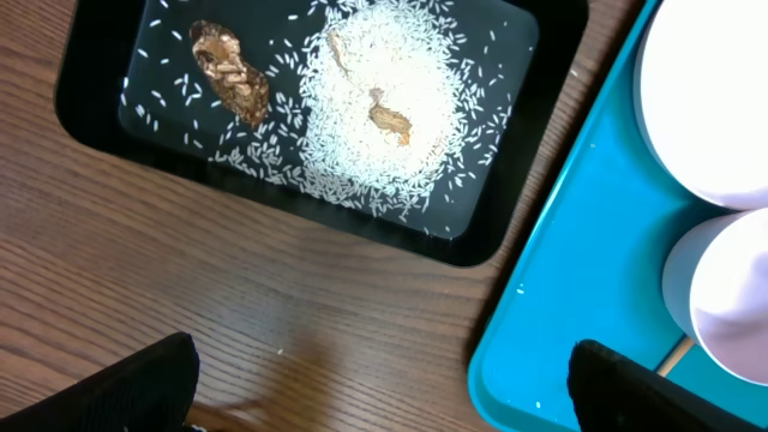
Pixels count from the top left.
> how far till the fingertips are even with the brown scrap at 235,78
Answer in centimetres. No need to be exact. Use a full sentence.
The axial distance from the jaws to the brown scrap at 235,78 is 17 cm.
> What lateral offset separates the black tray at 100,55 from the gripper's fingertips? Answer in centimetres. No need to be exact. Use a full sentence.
Measured sideways from the fingers, the position of the black tray at 100,55 is 16 cm left.
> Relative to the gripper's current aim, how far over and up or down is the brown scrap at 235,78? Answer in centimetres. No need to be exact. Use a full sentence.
In the wrist camera view, aligning the jaws with the brown scrap at 235,78 takes a move of 9 cm left and 4 cm up.
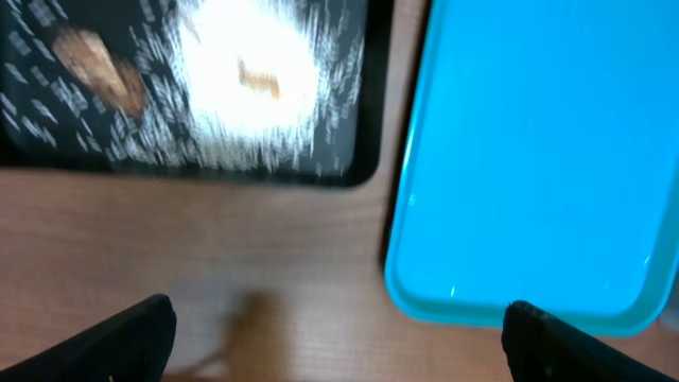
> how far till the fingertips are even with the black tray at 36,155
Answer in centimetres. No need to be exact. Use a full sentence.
The axial distance from the jaws to the black tray at 36,155 is 16 cm.
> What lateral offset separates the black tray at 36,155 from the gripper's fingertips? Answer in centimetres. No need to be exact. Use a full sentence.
Measured sideways from the fingers, the position of the black tray at 36,155 is 21 cm left.
